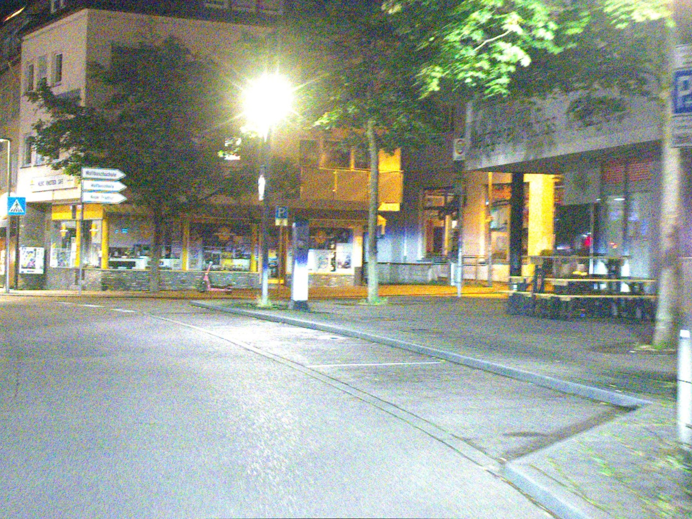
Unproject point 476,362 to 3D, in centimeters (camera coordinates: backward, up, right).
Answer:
(-1749, -121, 154)

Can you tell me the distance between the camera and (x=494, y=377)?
16.5 metres

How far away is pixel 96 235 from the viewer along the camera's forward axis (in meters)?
54.9

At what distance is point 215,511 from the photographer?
8.52 metres

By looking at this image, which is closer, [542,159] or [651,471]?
[651,471]

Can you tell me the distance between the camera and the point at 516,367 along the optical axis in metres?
16.6

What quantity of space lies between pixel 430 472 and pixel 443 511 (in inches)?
60.1

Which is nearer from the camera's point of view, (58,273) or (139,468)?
(139,468)

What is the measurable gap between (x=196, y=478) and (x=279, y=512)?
1197 millimetres

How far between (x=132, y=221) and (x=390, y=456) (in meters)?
42.7

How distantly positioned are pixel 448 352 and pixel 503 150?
15.4 m

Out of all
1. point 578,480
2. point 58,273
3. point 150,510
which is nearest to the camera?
point 150,510

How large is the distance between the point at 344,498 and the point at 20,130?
2166 inches

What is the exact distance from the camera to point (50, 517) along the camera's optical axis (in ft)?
27.1

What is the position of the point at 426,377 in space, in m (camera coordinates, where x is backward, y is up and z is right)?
(-16.67, -1.32, 0.91)

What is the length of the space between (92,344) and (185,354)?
2168mm

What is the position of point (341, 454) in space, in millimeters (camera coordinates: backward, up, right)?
(-10821, -1412, -34)

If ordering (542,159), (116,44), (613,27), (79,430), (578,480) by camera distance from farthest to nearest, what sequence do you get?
(116,44) → (542,159) → (613,27) → (79,430) → (578,480)

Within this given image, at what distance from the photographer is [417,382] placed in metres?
16.1

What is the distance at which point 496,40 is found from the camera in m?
17.2

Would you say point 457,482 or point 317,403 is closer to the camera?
point 457,482

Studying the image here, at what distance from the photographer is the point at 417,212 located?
219 ft

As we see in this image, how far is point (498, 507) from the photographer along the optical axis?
28.3ft
